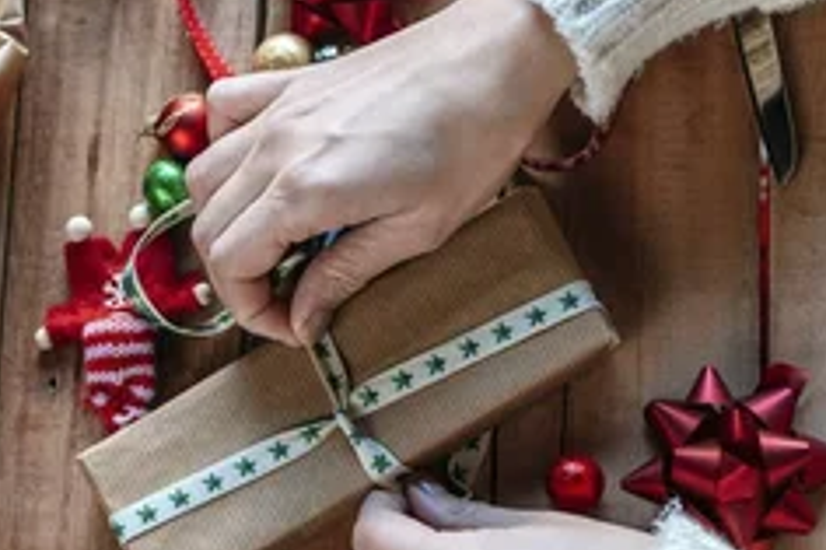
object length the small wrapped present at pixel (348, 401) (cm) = 17.5
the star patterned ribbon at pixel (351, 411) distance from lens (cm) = 104.8
